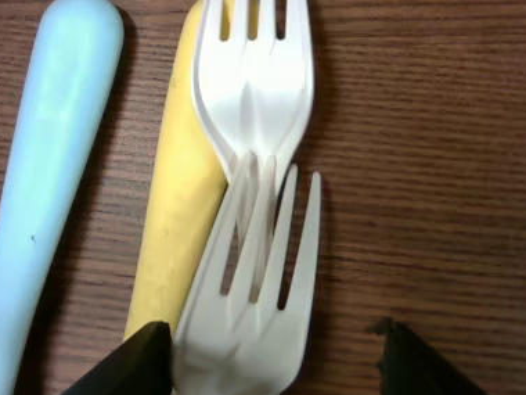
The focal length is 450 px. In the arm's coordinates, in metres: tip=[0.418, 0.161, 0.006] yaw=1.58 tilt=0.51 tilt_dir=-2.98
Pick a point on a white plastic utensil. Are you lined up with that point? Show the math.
White plastic utensil: at (241, 337)
Going straight down, the gripper lands at: (278, 334)
Error right in the picture ~ -0.009 m
Error up in the picture ~ -0.001 m
Picture right, in the arm's axes = (cos(yaw), sin(yaw)) = (cos(1.58), sin(1.58)) = (-0.009, 1.000)
Picture up, in the arm's axes = (-sin(yaw), cos(yaw)) = (-1.000, -0.009)
Move = error right * picture right + error up * picture up = -0.009 * (-0.009, 1.000) + (-0.001) * (-1.000, -0.009) = (0.001, -0.009) m
Target = tip + move = (0.418, 0.161) + (0.001, -0.009) = (0.419, 0.152) m
Length of the move = sqrt(0.001**2 + (-0.009)**2) = 0.009 m
Lined up (within 0.02 m)? 0.009 < 0.02, so yes
